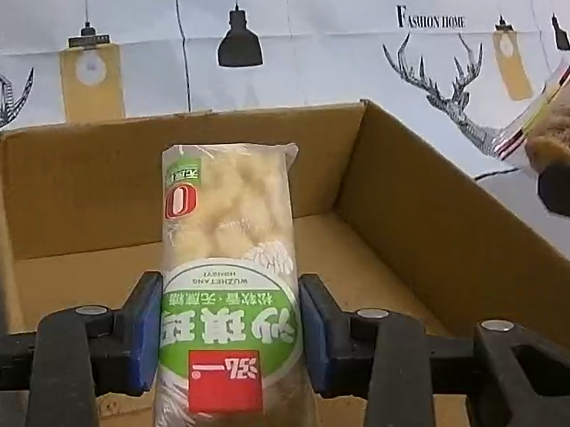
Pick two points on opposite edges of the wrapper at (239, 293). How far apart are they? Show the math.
Real size ≈ 3.3 cm
Endpoints: (164, 293), (296, 293)
Size in pixels = 296 - 164 = 132 px
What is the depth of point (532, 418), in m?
0.062
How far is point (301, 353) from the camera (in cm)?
13.0
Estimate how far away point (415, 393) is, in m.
0.073
